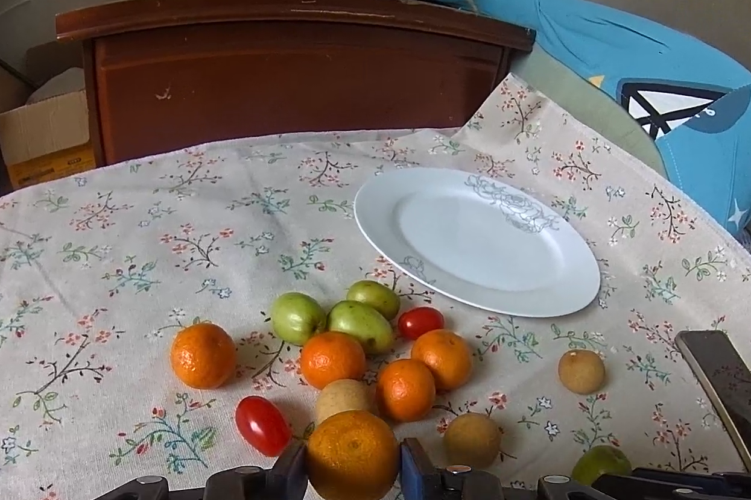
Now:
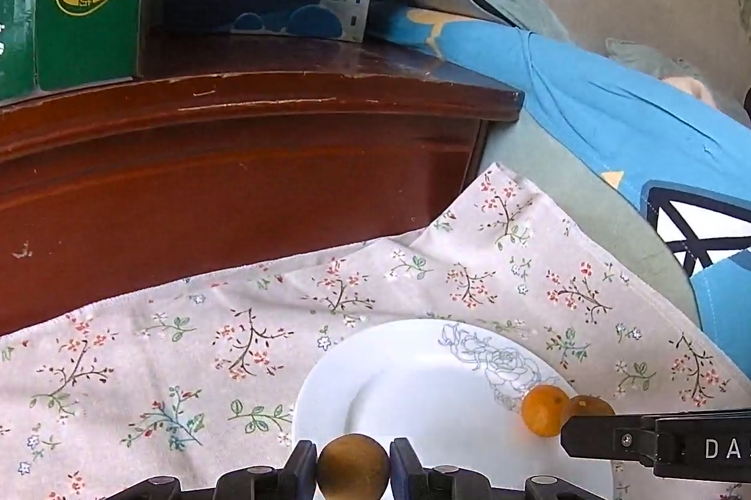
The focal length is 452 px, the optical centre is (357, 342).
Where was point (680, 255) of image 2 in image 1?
[646, 126]
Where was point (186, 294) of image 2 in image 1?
[278, 143]
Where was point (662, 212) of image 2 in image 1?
[632, 99]
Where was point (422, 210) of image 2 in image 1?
[458, 112]
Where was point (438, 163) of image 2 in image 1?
[470, 76]
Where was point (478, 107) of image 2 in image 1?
[499, 36]
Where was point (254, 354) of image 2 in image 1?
[328, 176]
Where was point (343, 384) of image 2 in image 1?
[392, 191]
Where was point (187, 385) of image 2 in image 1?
[278, 186]
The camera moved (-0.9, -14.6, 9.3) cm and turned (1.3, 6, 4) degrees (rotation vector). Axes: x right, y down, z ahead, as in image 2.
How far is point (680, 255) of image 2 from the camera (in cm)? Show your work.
Same point in image 1: (646, 126)
Lens distortion: too large to triangulate
Depth by eye ≈ 25.2 cm
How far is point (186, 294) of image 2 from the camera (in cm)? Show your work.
Same point in image 1: (278, 143)
Lens distortion: too large to triangulate
Depth by eye ≈ 30.9 cm
